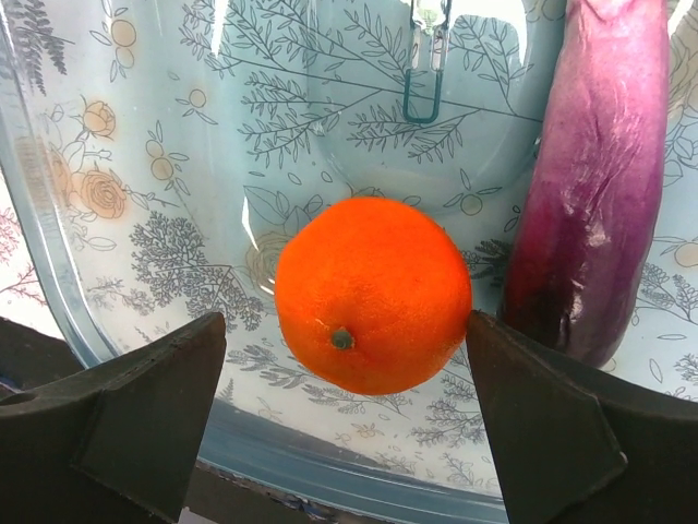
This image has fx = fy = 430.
the depth at the eggplant?
13.7 cm.
Judging by the image, how wide do you think the food at x=372, y=286 is?
6.8 cm.
